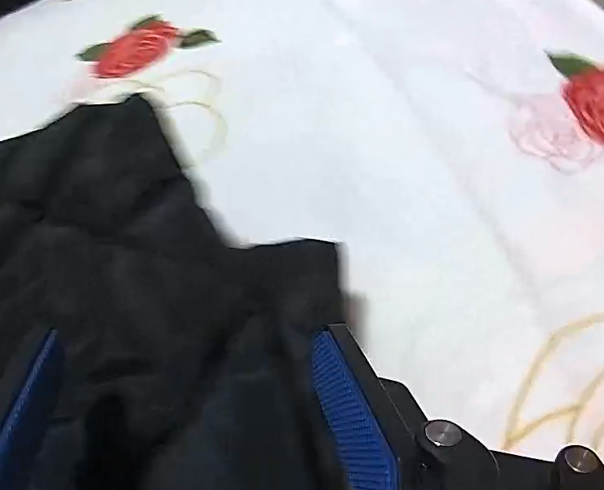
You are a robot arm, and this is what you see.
Input: How far back from the lens is point (498,310) in centimeters?
Output: 22.0 cm
Input: How far back from the lens is point (421,481) in centimeters?
Output: 7.3 cm
Input: How far back from the lens is point (553,32) in centimeters?
Output: 34.7 cm
